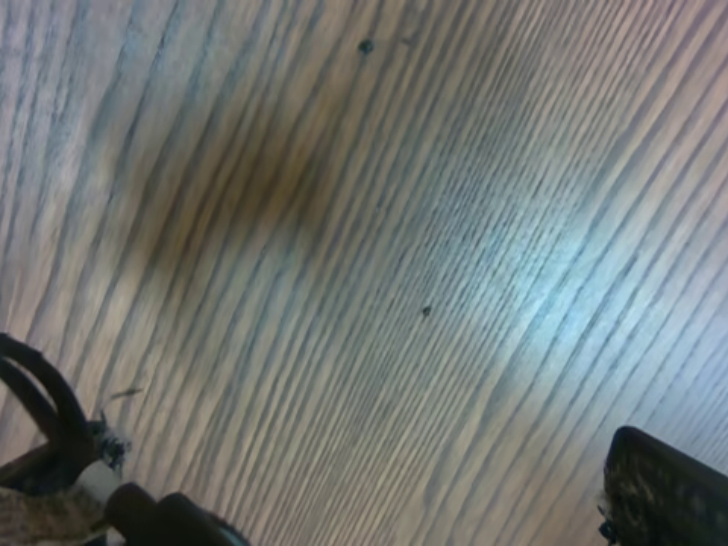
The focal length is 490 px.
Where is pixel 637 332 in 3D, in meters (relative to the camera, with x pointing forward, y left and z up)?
(0.193, -0.108, -0.024)

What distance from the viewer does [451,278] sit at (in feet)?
0.57

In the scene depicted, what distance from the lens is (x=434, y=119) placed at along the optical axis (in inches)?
6.04

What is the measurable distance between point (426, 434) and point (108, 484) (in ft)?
0.44

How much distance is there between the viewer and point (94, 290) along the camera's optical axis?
16.0 centimetres

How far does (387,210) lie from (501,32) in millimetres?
64

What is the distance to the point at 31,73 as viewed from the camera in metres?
0.14

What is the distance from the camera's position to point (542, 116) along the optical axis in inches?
6.19

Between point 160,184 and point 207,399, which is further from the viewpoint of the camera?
point 207,399

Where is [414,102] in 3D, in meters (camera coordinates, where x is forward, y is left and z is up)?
(0.151, -0.016, 0.053)

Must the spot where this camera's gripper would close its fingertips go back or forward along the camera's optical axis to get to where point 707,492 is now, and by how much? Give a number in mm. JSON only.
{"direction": "back", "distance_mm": 26}

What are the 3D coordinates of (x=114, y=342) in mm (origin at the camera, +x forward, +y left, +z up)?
(167, 84, -23)

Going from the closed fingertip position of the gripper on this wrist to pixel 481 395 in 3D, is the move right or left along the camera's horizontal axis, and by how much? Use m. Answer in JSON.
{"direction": "right", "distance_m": 0.045}

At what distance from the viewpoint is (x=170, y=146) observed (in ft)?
0.48

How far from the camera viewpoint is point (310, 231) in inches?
6.35

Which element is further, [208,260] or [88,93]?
[208,260]

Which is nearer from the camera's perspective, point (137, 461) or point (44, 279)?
point (44, 279)

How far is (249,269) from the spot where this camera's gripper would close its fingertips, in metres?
0.09

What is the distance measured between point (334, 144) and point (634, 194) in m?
0.11

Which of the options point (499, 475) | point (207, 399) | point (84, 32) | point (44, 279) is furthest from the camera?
point (499, 475)

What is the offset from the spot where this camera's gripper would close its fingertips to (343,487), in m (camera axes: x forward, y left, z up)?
(0.107, 0.009, -0.054)

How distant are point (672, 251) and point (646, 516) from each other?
12.9 centimetres

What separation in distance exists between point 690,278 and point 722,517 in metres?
0.15

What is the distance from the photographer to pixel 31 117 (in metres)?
0.14

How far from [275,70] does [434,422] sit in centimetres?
14.1

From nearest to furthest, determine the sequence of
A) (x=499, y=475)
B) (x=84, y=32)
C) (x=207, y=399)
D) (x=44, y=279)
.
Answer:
(x=84, y=32), (x=44, y=279), (x=207, y=399), (x=499, y=475)

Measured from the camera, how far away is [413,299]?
17.5cm
